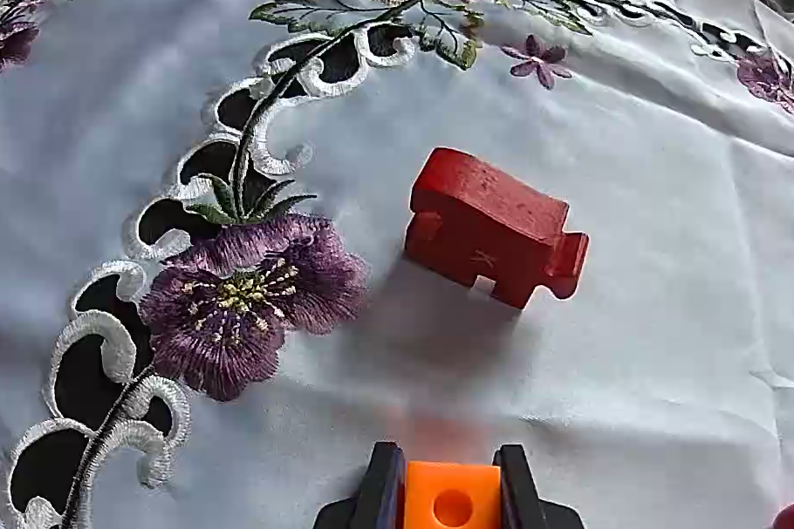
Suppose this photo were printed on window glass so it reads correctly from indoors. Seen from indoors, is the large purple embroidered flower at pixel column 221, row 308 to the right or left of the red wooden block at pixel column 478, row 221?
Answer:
left
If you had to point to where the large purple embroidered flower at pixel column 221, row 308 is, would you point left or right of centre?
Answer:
left
